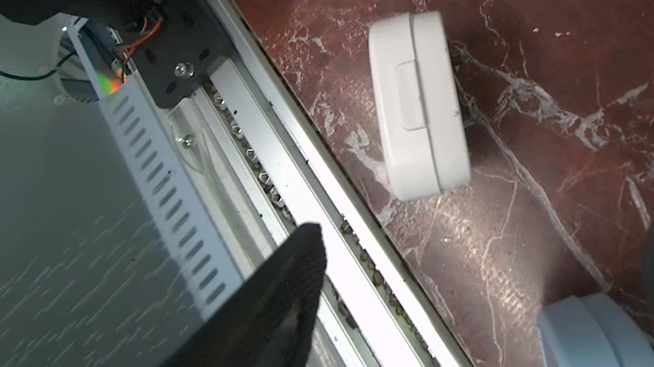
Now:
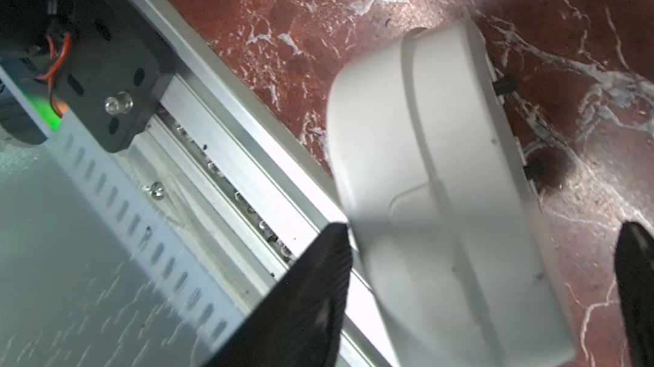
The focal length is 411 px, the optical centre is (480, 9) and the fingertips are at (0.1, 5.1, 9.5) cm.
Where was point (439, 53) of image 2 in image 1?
[428, 24]
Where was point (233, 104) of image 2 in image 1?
[266, 82]
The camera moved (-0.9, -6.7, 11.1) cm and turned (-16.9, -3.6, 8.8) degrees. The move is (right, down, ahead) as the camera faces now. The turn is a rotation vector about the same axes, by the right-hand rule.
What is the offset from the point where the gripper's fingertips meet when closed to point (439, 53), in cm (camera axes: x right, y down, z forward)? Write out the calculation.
Match in image 1: (428, 24)
Lens distortion: small
Corrected for the turn = (428, 24) rotated by (16.9, 3.6, -8.8) degrees = (446, -93)
Shift in y = -93 - 53 = -146 px
Pixels from centre = -93 - 9 = -102 px
Depth = (focal length * move down - pixels from centre * move ahead) / shift = (411 * (-6.7) - (-102) * 11.1) / (-146) = (-2753.7 - (-1132.2)) / (-146) = -1621.5 / (-146) = 11.1 cm
Right of the camera = (x - centre x) * depth / focal length = (439 - 480) * 11.1 / 411 = -1.1 cm
Down from the camera = (y - centre y) * depth / focal length = (53 - 9) * 11.1 / 411 = 1.2 cm
From the fingertips = (right, down, depth) - fingertips = (-1.1, 1.2, 11.1) - (0.1, 5.1, 9.5) = (-1.2, -3.9, 1.6) cm
Would the fingertips close on that exact spot? no
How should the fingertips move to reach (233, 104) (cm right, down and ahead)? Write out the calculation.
Match in image 1: (266, 82)
Lens distortion: small
Corrected for the turn = (266, 82) rotated by (16.9, 3.6, -8.8) degrees = (305, -12)
Shift in y = -12 - 104 = -116 px
Pixels from centre = -12 - 9 = -21 px
Depth = (focal length * move down - pixels from centre * move ahead) / shift = (411 * (-6.7) - (-21) * 11.1) / (-116) = (-2753.7 - (-233.1)) / (-116) = -2520.6 / (-116) = 21.7 cm
Right of the camera: about -13.0 cm
Down from the camera: about 4.7 cm
From the fingertips = (right, down, depth) - fingertips = (-13.0, 4.7, 21.7) - (0.1, 5.1, 9.5) = (-13.1, -0.4, 12.2) cm
Would the fingertips close on that exact spot? no
